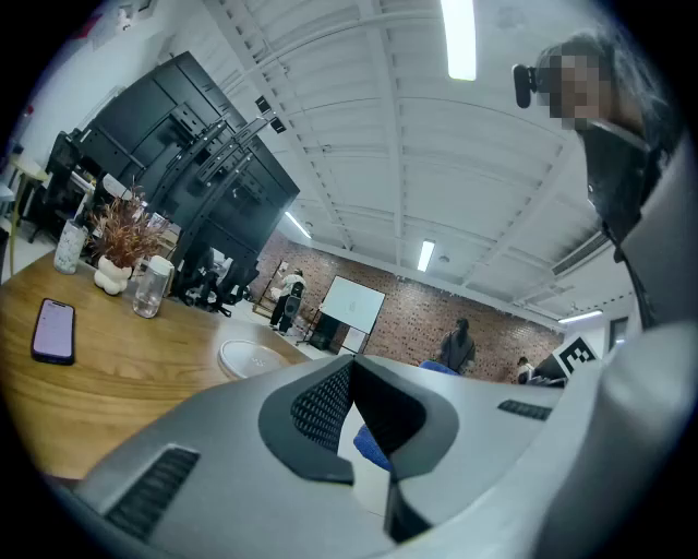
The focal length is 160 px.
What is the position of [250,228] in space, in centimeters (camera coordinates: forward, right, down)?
(89.0, -60.5, -29.6)

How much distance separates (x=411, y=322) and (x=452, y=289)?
1.310 meters

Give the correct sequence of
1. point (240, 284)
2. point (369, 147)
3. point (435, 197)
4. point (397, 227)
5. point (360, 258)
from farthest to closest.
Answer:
point (360, 258) → point (397, 227) → point (240, 284) → point (435, 197) → point (369, 147)

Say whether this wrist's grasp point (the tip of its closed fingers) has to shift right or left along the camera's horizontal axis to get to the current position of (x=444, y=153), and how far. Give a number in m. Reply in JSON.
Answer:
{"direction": "right", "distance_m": 1.026}

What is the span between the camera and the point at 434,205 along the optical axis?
2.201 metres

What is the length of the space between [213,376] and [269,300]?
432.5 cm

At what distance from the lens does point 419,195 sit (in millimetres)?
2162

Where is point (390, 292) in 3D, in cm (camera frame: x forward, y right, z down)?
(396.2, 99.7, 35.7)

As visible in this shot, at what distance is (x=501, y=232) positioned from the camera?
1.942 m

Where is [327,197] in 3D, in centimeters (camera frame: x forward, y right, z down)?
(304.7, -44.3, -158.6)

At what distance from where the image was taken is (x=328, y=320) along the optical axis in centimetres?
370.7

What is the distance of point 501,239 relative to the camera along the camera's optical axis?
1995mm

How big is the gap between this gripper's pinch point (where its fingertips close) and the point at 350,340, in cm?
359.1

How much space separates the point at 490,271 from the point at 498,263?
359 millimetres

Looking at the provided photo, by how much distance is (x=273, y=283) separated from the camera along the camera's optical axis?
177.12 inches

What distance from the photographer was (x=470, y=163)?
1355 millimetres

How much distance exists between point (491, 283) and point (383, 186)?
322.0 centimetres

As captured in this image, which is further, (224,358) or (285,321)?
(285,321)

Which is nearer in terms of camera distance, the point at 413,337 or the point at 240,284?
the point at 240,284

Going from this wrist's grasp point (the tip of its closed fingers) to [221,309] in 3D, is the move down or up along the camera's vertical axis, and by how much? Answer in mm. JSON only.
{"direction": "down", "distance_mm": 491}

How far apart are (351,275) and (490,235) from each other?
10.336 feet

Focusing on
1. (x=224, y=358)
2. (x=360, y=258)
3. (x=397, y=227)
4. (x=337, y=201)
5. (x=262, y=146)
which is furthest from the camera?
(x=360, y=258)

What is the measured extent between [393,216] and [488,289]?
9.911 ft

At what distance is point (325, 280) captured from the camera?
439.5cm

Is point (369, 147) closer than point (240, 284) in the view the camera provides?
Yes

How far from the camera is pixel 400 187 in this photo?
1.995m

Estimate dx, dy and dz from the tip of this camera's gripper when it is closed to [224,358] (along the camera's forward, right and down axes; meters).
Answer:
(0.239, -0.342, 0.162)
